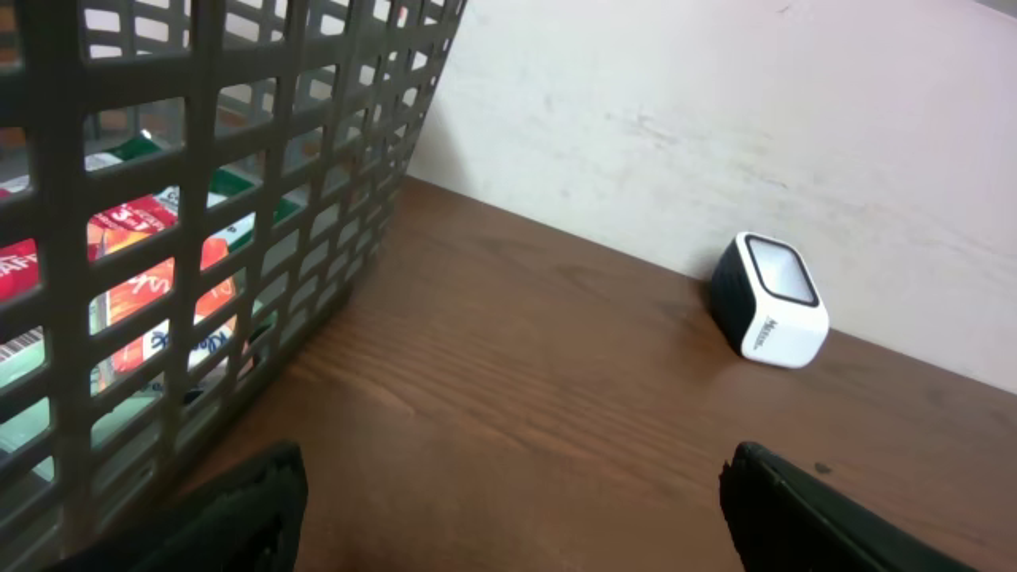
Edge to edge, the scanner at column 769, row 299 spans 12.3 cm.
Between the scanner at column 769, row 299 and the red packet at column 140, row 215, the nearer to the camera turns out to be the red packet.
